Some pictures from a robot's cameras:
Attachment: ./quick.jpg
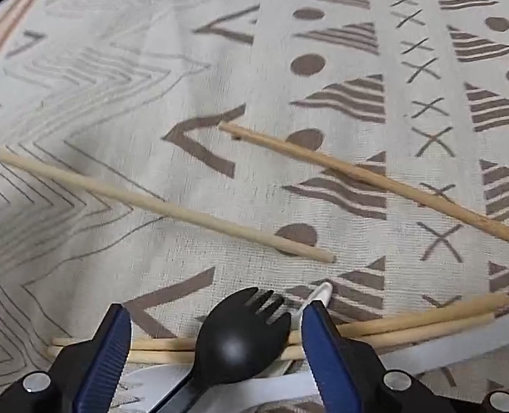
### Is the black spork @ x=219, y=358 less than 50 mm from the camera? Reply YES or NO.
NO

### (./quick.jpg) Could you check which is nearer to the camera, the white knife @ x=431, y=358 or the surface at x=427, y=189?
the white knife @ x=431, y=358

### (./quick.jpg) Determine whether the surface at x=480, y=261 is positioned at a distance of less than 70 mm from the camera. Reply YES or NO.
NO

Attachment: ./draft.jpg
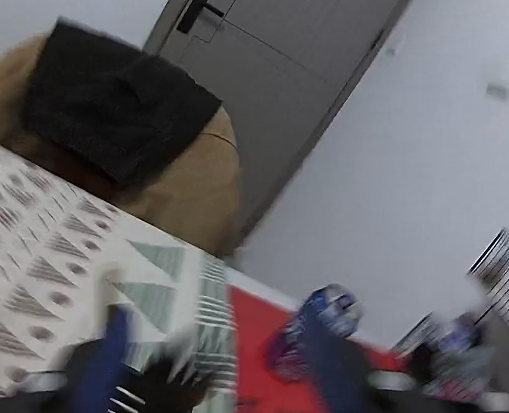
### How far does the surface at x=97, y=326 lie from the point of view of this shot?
308 mm

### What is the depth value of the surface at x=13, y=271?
294 mm

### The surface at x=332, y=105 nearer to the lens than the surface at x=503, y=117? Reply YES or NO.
NO

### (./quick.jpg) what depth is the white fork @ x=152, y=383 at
137 mm

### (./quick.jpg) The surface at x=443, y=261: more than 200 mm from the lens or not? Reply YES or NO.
NO

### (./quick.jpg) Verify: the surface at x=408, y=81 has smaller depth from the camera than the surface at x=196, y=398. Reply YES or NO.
NO

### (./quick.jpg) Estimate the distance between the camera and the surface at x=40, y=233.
176 mm

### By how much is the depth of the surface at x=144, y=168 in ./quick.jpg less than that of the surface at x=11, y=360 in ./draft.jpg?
47 mm

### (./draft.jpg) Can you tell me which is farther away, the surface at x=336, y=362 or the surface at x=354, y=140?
the surface at x=354, y=140

